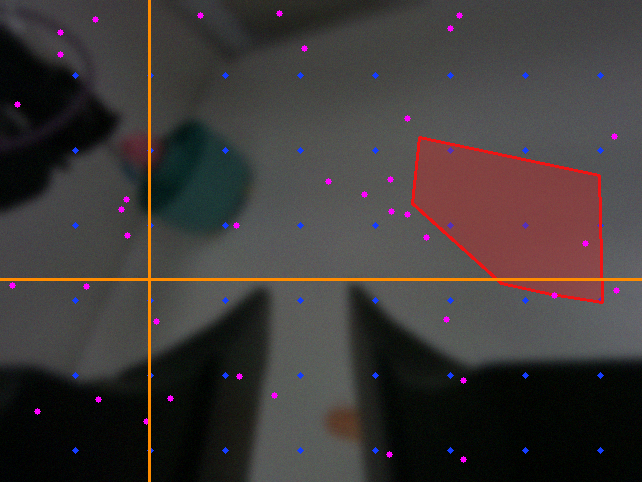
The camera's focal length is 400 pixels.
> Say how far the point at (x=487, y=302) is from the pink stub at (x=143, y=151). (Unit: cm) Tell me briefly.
roughly 42.8 centimetres
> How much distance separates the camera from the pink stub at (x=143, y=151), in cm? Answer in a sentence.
It's roughly 49.3 centimetres from the lens.
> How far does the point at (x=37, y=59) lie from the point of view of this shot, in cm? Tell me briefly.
36.9 centimetres from the camera.
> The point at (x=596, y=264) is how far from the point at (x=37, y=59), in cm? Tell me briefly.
Close to 51.0 centimetres.
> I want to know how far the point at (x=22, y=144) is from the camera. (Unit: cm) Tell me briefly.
Estimated at 35.4 centimetres.
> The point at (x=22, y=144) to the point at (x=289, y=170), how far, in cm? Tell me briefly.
Estimated: 29.1 centimetres.
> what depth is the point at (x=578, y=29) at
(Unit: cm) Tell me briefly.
Somewhere near 36.4 centimetres.
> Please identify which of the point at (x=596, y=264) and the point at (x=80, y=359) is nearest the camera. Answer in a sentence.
The point at (x=596, y=264) is nearer the lens.
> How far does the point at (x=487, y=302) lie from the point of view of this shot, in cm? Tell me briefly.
Roughly 32.0 centimetres.
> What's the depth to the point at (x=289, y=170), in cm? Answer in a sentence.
It's roughly 53.6 centimetres from the lens.
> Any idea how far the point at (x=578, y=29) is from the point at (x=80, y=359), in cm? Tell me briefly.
Somewhere around 83.6 centimetres.
